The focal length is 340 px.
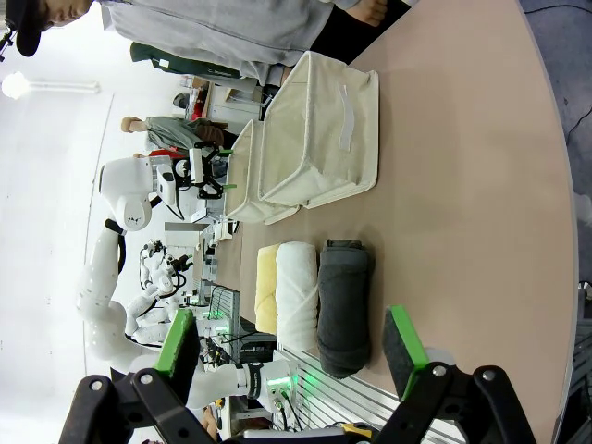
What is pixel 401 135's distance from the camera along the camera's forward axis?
478 millimetres

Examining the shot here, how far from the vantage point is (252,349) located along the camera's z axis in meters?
2.152

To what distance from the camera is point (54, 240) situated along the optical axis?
173.96 inches

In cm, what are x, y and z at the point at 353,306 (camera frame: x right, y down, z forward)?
(8.4, 11.5, 48.3)

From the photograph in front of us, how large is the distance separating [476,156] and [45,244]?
19.121 feet

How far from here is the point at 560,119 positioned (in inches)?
9.67

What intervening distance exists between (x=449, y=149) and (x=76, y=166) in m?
5.917

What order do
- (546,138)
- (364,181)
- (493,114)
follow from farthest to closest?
(364,181) → (493,114) → (546,138)

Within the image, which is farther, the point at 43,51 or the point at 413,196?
the point at 43,51

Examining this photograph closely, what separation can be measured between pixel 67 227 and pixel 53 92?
2.546m

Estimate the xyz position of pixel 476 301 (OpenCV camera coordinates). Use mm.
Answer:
(196, 79, 325)

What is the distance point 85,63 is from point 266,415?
5.488m

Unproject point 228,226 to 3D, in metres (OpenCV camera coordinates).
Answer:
(-0.525, -0.017, 2.568)

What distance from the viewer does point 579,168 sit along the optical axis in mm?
862

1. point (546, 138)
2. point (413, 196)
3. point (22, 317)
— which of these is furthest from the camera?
point (22, 317)

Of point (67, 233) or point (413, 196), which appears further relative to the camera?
point (67, 233)

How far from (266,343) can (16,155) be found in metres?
5.386

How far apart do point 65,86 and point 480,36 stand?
6.336 meters

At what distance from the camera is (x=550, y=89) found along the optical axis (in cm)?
25.2

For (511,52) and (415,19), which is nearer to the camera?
(511,52)

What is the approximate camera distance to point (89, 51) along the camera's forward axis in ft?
12.918

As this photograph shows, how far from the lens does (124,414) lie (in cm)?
9.6

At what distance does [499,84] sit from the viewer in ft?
1.015
